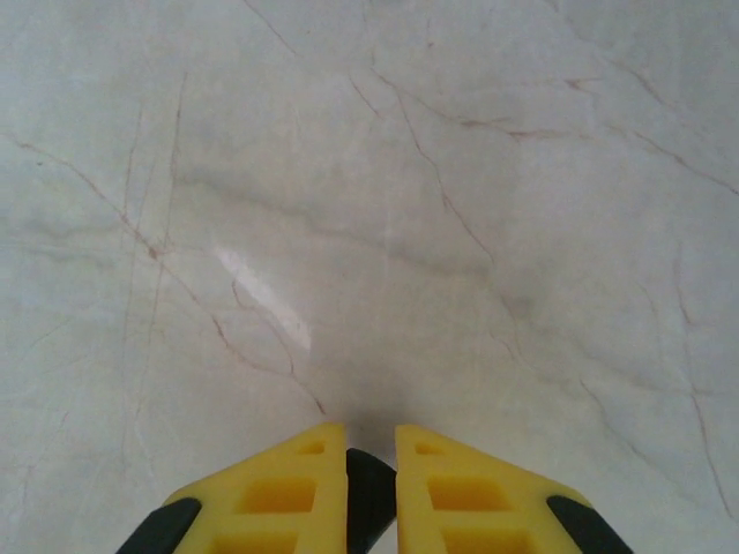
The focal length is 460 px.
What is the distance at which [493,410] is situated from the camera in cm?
9.6

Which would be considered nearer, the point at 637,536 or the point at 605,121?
the point at 605,121

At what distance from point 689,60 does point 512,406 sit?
7.0cm

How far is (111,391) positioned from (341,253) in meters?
0.069

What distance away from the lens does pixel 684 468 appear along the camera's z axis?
3.65 inches

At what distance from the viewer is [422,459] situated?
0.242ft

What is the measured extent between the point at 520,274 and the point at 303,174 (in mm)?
46

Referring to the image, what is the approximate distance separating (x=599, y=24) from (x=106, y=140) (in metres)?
0.095

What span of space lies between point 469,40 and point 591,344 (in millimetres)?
61

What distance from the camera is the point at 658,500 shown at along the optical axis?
96 mm

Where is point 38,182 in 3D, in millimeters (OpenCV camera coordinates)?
(-71, -21, 98)

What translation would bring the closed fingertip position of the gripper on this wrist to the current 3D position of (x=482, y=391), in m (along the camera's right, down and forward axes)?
(0.023, -0.011, 0.002)

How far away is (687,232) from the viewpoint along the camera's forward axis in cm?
8.1

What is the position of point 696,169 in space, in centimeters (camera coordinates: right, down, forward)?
(5.8, -1.9, 7.8)

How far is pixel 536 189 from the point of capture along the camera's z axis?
8.3 centimetres

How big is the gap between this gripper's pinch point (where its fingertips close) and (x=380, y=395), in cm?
1.2

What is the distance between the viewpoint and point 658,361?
0.088 metres

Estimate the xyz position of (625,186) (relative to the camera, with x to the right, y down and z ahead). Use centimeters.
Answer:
(4.7, -1.6, 8.0)

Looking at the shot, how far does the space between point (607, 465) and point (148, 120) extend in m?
0.119

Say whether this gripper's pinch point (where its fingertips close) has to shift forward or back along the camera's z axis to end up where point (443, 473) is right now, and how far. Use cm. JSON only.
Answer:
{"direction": "back", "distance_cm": 2.3}

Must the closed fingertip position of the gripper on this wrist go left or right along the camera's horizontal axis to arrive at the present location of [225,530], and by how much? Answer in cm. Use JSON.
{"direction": "left", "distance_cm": 1.9}

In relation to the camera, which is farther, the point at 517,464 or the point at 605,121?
the point at 517,464

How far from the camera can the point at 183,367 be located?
10.5 cm

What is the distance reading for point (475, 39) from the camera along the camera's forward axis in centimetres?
7.8
